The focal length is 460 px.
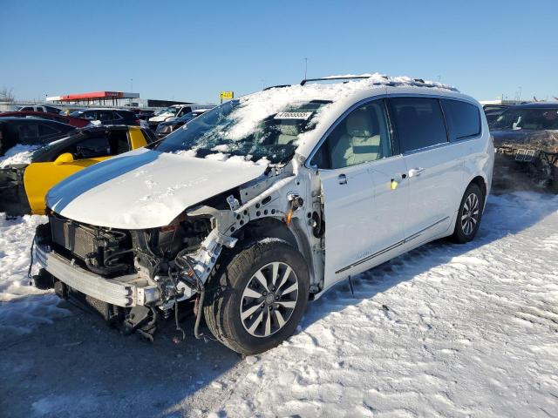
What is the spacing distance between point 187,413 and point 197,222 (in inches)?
46.4

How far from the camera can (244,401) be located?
9.16 feet

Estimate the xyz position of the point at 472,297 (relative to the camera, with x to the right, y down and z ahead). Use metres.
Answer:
(1.75, 0.80, 4.17)

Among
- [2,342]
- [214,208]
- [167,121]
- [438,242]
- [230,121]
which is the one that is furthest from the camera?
[167,121]

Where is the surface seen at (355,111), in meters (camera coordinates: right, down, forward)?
(0.65, -0.83, 3.93)

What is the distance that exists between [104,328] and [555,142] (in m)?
7.80

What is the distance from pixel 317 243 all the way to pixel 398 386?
1184mm

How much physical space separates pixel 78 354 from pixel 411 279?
9.93 feet

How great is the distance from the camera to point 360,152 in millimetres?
3902

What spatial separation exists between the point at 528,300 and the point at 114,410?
3.49 meters

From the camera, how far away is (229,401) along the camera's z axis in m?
2.79

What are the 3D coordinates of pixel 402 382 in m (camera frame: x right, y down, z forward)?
(0.77, 1.09, 2.88)

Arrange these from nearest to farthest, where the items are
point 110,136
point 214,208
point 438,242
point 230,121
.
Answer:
1. point 214,208
2. point 230,121
3. point 438,242
4. point 110,136

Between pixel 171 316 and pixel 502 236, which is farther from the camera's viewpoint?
pixel 502 236

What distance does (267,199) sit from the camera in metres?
3.20

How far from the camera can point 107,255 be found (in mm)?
3041

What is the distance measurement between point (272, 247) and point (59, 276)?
154cm

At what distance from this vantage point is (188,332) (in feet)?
11.9

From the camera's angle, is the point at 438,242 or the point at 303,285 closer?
the point at 303,285

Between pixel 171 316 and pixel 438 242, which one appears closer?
pixel 171 316

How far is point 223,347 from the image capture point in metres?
3.45

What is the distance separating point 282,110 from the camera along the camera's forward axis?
13.6 ft

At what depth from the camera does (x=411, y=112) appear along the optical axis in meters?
4.57
